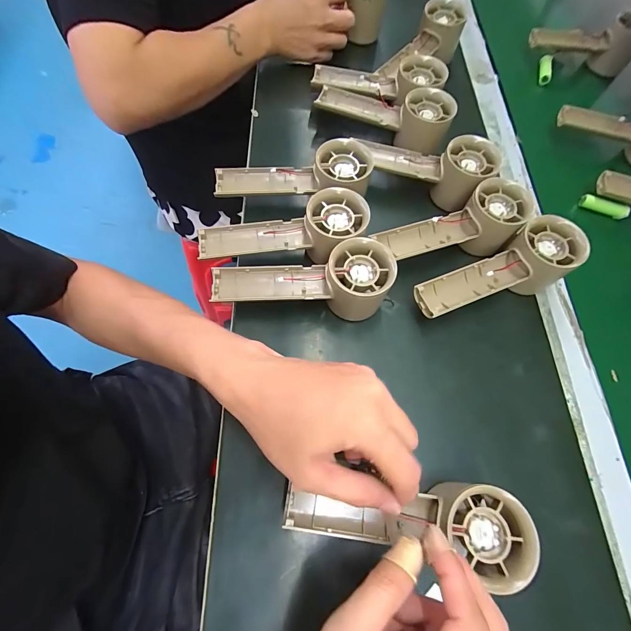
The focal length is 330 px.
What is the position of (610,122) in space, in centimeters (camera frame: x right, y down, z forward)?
(37.7, -24.6, 42.0)

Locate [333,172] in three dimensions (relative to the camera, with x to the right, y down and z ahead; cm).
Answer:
(1.8, -14.0, 32.5)

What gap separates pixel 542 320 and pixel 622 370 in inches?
6.83

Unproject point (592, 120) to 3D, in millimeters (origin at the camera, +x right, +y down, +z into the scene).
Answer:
(358, -251, 424)

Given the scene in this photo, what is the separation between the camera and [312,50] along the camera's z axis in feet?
1.471

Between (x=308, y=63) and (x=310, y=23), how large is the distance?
0.175ft

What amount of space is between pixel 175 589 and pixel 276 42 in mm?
657

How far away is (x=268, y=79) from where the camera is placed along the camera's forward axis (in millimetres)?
475

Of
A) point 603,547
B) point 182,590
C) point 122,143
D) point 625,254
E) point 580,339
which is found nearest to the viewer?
point 603,547

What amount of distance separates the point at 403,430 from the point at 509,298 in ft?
0.723

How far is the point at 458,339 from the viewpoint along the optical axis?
0.310m

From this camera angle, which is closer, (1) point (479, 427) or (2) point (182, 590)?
(1) point (479, 427)

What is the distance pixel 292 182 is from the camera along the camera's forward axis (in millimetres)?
350

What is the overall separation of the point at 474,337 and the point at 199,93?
0.400 meters

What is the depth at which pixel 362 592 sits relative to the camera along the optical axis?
16.6 centimetres

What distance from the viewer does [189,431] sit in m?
0.424

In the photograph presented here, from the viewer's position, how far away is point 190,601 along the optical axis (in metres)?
0.367

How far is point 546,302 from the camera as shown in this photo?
331 mm

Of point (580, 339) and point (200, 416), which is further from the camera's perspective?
point (200, 416)

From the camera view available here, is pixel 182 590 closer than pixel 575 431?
No

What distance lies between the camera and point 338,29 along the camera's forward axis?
0.436 meters

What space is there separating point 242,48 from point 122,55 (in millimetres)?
155

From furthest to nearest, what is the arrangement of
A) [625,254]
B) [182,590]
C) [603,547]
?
[625,254]
[182,590]
[603,547]
